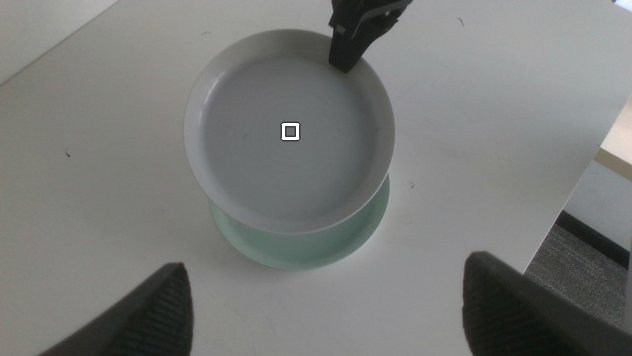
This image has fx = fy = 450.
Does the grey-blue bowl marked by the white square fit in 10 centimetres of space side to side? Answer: no
